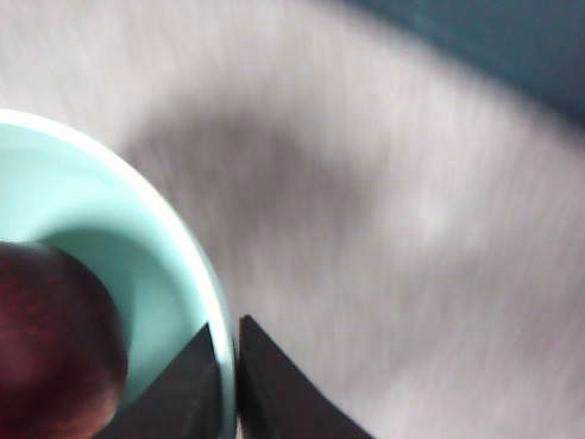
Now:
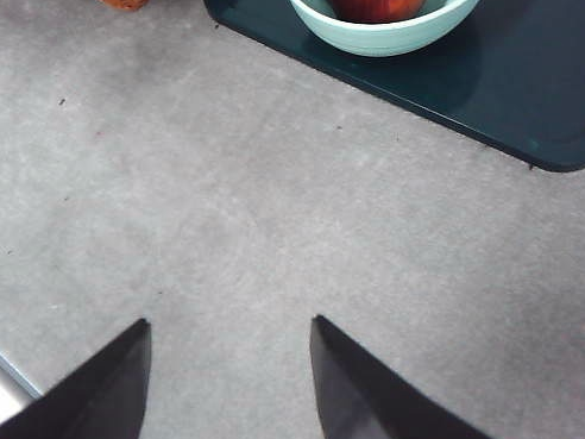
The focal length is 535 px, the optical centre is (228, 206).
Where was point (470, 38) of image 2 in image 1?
out of view
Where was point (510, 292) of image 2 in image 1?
out of view
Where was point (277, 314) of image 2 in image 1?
out of view
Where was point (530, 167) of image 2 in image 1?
out of view
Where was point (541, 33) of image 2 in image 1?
out of view
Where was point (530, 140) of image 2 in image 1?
out of view
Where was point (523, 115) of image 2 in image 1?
out of view
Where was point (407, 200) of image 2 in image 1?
[526, 318]
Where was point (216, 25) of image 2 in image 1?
out of view
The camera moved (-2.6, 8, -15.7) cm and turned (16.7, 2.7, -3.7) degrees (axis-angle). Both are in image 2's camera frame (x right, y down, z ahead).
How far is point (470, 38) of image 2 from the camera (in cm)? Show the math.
In image 1: out of view, so can't triangulate
Depth ≈ 31.3 cm
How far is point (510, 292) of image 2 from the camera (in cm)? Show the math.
In image 1: out of view, so can't triangulate
Depth ≈ 26.3 cm
